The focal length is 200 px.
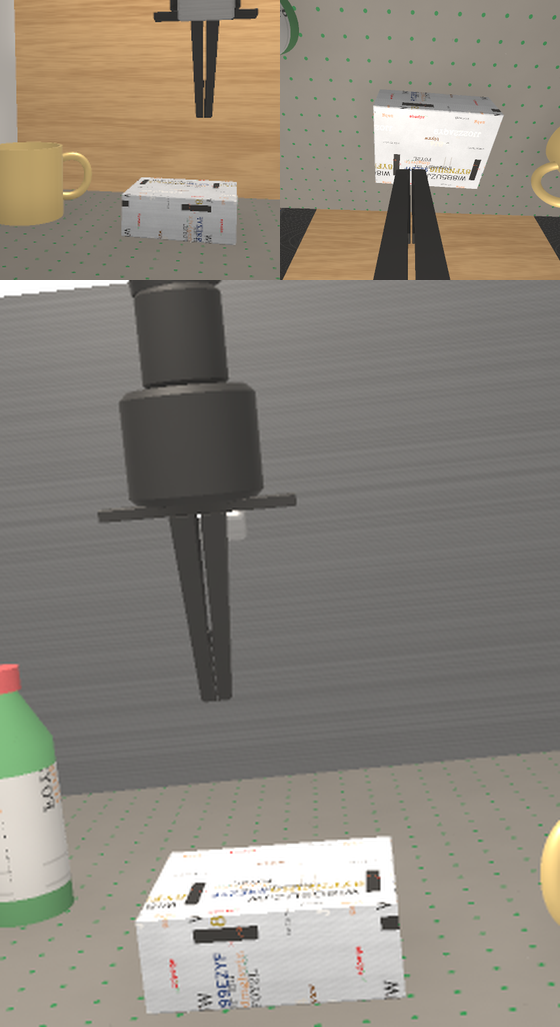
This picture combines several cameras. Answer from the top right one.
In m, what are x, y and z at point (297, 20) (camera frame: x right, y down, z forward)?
(-0.108, -0.106, 0.170)

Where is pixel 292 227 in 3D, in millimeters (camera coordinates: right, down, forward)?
(-1162, 800, 1756)

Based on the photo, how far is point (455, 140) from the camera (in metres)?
0.19

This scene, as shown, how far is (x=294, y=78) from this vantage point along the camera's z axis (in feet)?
0.65

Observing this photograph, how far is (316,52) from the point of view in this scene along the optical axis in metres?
0.18

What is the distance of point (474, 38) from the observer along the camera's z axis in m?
0.18

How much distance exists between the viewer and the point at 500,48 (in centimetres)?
19.0

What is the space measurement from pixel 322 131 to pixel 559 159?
27.3 centimetres

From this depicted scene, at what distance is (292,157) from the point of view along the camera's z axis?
25.1 centimetres

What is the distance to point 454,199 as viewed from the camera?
0.993 ft

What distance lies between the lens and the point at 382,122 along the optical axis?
178mm

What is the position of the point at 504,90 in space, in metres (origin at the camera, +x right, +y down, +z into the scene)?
(0.087, -0.051, 0.212)

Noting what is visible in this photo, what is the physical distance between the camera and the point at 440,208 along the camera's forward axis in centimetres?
31.3
